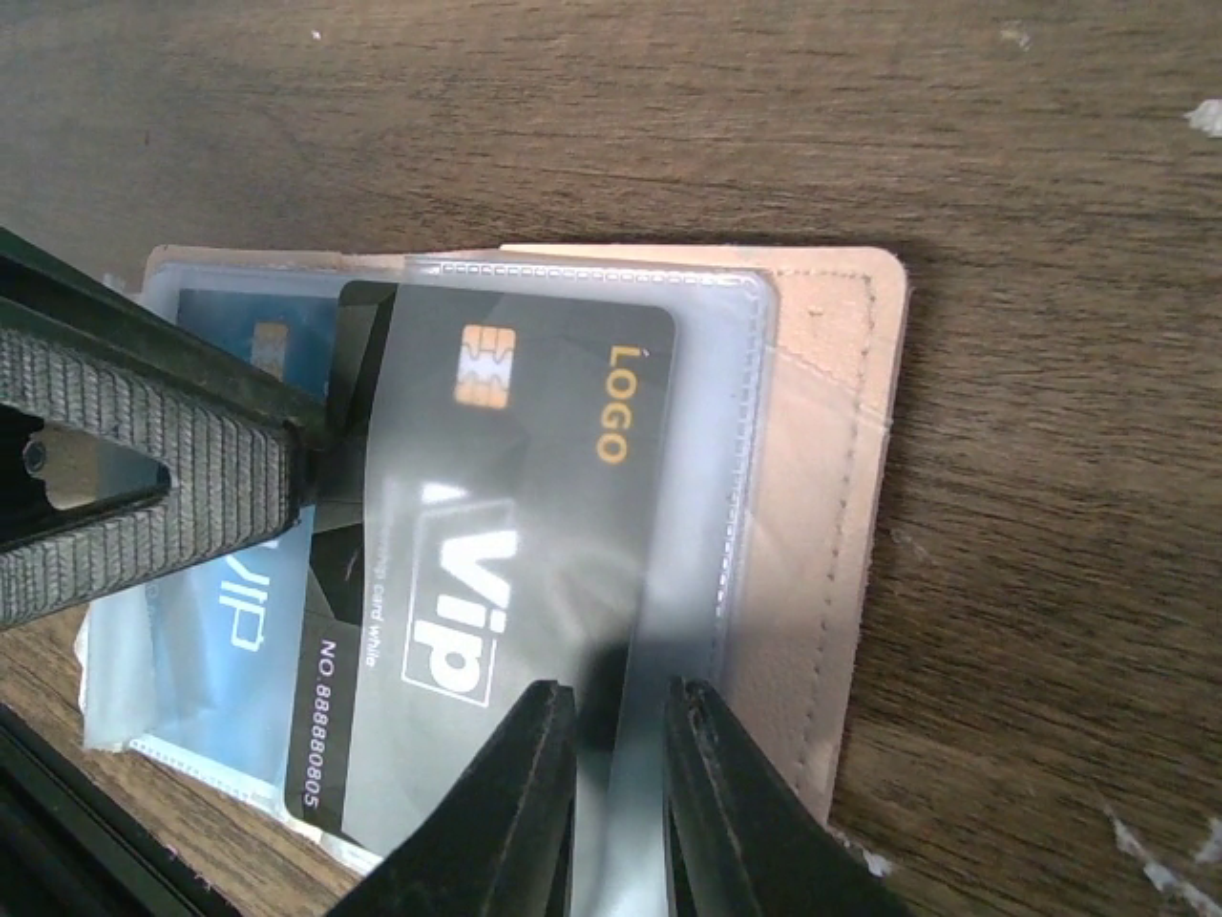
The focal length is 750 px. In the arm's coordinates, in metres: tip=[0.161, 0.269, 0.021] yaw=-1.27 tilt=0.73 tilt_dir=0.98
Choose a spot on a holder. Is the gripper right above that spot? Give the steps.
Holder: pixel (825, 478)
Going straight down, the gripper lands at: (621, 726)
Gap right in the image: about 0.025 m
Gap up in the image: about 0.031 m
Image right, in the arm's axes = (cos(yaw), sin(yaw)) = (cos(-1.27), sin(-1.27)) = (0.296, -0.955)
Image up, in the arm's axes = (-sin(yaw), cos(yaw)) = (0.955, 0.296)
Move = gap right * image right + gap up * image up = 0.025 * (0.296, -0.955) + 0.031 * (0.955, 0.296) = (0.037, -0.015) m
Goal = tip + move = (0.161, 0.269) + (0.037, -0.015) = (0.198, 0.254) m
Length of the move = sqrt(0.037^2 + (-0.015)^2) = 0.040 m
Lined up (within 0.02 m)? 0.040 >= 0.02, so no
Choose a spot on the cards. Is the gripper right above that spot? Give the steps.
Cards: pixel (506, 554)
Going straight down, the gripper lands at: (621, 726)
Gap right in the image: about -0.016 m
Gap up in the image: about 0.022 m
Image right, in the arm's axes = (cos(yaw), sin(yaw)) = (cos(-1.27), sin(-1.27)) = (0.296, -0.955)
Image up, in the arm's axes = (-sin(yaw), cos(yaw)) = (0.955, 0.296)
Move = gap right * image right + gap up * image up = -0.016 * (0.296, -0.955) + 0.022 * (0.955, 0.296) = (0.016, 0.022) m
Goal = tip + move = (0.161, 0.269) + (0.016, 0.022) = (0.177, 0.291) m
Length of the move = sqrt(0.016^2 + 0.022^2) = 0.027 m
Lined up (within 0.02 m)? 0.027 >= 0.02, so no
